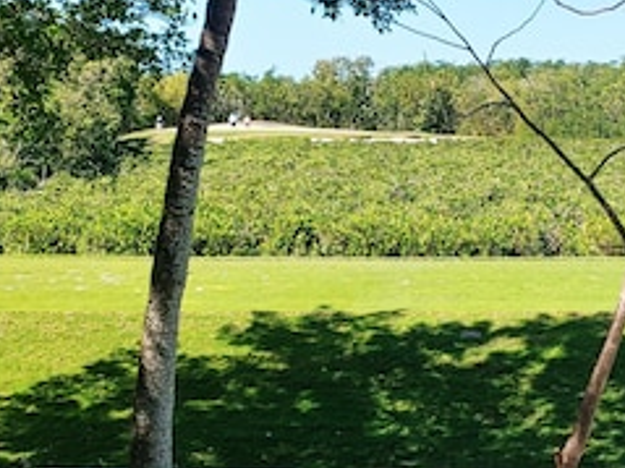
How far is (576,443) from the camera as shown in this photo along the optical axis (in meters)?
2.43

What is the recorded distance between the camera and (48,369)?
10364 mm

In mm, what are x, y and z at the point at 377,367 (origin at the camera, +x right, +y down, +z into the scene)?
(581, 1173, 10016)

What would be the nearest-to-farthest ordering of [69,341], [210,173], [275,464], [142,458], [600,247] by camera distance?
[142,458]
[275,464]
[69,341]
[600,247]
[210,173]

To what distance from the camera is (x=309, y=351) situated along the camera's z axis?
34.4 feet

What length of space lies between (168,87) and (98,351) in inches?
364

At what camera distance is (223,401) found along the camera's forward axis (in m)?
9.52

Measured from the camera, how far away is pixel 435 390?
31.1 ft

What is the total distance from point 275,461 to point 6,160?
402 inches

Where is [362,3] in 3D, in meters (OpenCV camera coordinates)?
(0.23, -1.06, 5.24)

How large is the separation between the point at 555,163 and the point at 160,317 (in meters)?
16.3

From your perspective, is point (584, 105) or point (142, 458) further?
point (584, 105)

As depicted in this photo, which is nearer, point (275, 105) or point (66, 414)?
point (66, 414)

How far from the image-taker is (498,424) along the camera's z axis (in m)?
8.80

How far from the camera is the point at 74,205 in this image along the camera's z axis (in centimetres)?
1718

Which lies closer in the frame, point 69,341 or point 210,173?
point 69,341

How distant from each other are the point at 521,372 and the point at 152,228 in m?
8.21

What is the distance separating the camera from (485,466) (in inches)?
319

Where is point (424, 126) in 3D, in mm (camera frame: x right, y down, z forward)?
(2054, -1950, 20656)

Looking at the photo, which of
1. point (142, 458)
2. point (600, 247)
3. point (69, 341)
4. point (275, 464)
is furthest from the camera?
point (600, 247)

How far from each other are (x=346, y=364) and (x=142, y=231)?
7.19 meters

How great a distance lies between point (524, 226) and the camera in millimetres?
16356

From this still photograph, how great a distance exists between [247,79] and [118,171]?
5.47 meters
